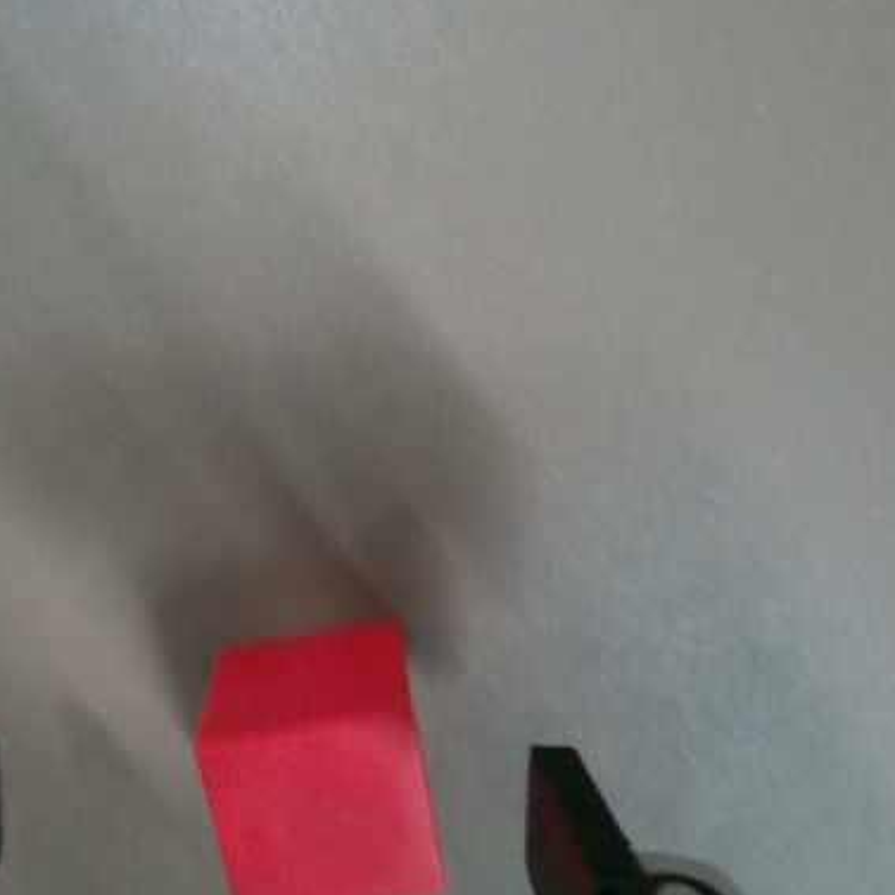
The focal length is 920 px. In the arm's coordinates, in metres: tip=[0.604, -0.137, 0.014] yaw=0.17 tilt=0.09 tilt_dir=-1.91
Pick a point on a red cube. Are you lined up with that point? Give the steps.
Red cube: at (307, 744)
Going straight down, the gripper lands at: (265, 804)
Gap right in the picture: about 0.010 m
Gap up in the picture: about 0.022 m
Picture right, in the arm's axes = (cos(yaw), sin(yaw)) = (cos(0.17), sin(0.17)) = (0.986, 0.169)
Picture up, in the arm's axes = (-sin(yaw), cos(yaw)) = (-0.169, 0.986)
Move = gap right * picture right + gap up * picture up = 0.010 * (0.986, 0.169) + 0.022 * (-0.169, 0.986) = (0.006, 0.023) m
New position = tip + move = (0.604, -0.137) + (0.006, 0.023) = (0.610, -0.114) m
Length of the move = sqrt(0.006^2 + 0.023^2) = 0.024 m
Lined up (within 0.02 m)? 0.024 >= 0.02, so no
